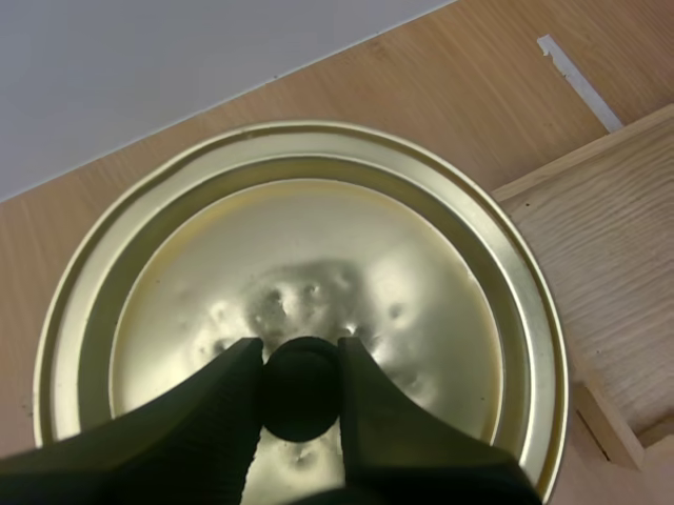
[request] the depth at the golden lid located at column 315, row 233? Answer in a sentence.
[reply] From the viewpoint of this photo, the golden lid located at column 315, row 233 is 0.148 meters away.
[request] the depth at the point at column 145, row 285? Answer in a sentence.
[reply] From the viewpoint of this photo, the point at column 145, row 285 is 0.144 meters away.
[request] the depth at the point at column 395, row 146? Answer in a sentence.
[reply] From the viewpoint of this photo, the point at column 395, row 146 is 0.140 meters away.
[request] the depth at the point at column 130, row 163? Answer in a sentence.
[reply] From the viewpoint of this photo, the point at column 130, row 163 is 0.273 meters away.
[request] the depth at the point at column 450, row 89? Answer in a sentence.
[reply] From the viewpoint of this photo, the point at column 450, row 89 is 0.288 meters away.
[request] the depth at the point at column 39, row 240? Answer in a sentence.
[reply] From the viewpoint of this photo, the point at column 39, row 240 is 0.259 meters away.
